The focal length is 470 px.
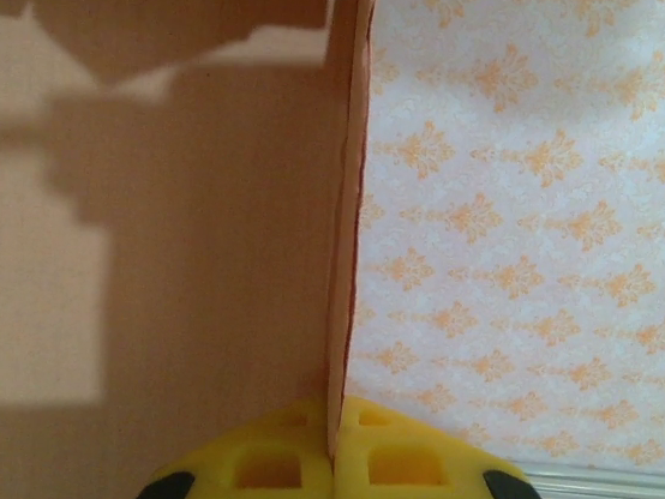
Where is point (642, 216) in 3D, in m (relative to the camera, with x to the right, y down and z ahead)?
(0.319, -0.034, 0.476)

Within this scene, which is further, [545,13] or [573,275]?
[573,275]

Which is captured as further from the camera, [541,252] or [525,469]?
[525,469]

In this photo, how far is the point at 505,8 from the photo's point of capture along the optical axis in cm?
38.4

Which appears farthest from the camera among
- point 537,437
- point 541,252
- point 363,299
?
point 537,437

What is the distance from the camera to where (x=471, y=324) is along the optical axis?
57.3 cm

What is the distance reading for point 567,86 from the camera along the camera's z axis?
1.359 ft

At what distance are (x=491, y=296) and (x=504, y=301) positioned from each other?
1.7cm

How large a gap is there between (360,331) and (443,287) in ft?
0.40

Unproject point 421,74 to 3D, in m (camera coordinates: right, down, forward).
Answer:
(0.081, -0.157, 0.419)

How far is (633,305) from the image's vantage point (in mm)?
538

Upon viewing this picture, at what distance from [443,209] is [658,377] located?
37.9 cm

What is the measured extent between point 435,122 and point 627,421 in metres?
0.52

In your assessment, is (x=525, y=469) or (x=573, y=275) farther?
(x=525, y=469)

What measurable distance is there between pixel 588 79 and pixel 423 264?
9.53 inches

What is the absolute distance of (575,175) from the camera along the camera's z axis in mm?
459

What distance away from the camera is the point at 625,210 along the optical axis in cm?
47.5

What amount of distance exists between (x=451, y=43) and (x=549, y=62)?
0.09 m

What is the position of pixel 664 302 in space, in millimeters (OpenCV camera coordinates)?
(381, 61, 532)

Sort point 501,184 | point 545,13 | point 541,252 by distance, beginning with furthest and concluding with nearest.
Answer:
1. point 541,252
2. point 501,184
3. point 545,13

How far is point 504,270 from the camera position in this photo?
527 millimetres

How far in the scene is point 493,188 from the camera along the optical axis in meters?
0.47

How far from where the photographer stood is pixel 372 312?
575 mm
